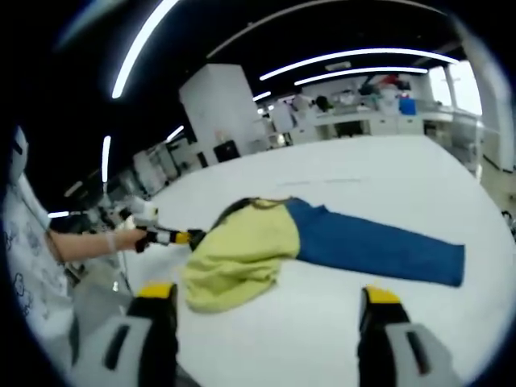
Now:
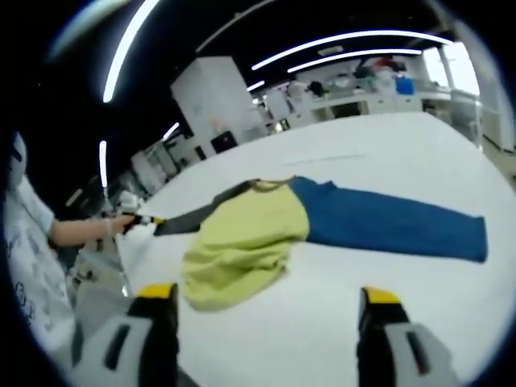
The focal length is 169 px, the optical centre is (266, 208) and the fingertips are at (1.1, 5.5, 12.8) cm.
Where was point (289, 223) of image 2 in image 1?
[281, 242]
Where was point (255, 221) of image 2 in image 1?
[251, 237]
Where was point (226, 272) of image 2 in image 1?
[224, 281]
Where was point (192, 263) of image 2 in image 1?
[194, 270]
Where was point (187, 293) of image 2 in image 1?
[188, 297]
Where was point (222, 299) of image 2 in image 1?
[220, 304]
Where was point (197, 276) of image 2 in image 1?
[197, 282]
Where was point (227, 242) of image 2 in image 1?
[226, 254]
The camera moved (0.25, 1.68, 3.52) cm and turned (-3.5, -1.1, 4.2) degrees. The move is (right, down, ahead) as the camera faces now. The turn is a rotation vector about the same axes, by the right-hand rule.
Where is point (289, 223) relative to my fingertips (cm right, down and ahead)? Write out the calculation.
Match in image 1: (281, 242)
Lens distortion: small
With the camera's turn undone = (281, 242) rotated by (3.5, 1.1, -4.2) degrees = (286, 230)
Parallax in y = 230 - 223 = 7 px, too small to triangulate
Estimated depth ≈ 29.0 cm
Right of the camera = (x - centre x) · depth / focal length = (289 - 266) · 29.0 / 169 = 3.9 cm
Down from the camera = (y - centre y) · depth / focal length = (223 - 208) · 29.0 / 169 = 2.6 cm
From the fingertips = (right, down, depth) - fingertips = (3.9, 2.6, 29.0) - (1.1, 5.5, 12.8) = (2.8, -2.9, 16.2) cm
Between the fingers? no
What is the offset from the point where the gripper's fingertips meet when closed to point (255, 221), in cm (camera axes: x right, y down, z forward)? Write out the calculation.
Match in image 1: (251, 237)
Lens distortion: small
With the camera's turn undone = (251, 237) rotated by (3.5, 1.1, -4.2) degrees = (256, 227)
Parallax in y = 227 - 221 = 6 px, too small to triangulate
Estimated depth ≈ 34.3 cm
Right of the camera = (x - centre x) · depth / focal length = (255 - 266) · 34.3 / 169 = -2.2 cm
Down from the camera = (y - centre y) · depth / focal length = (221 - 208) · 34.3 / 169 = 2.6 cm
From the fingertips = (right, down, depth) - fingertips = (-2.2, 2.6, 34.3) - (1.1, 5.5, 12.8) = (-3.3, -2.9, 21.5) cm
Between the fingers? no
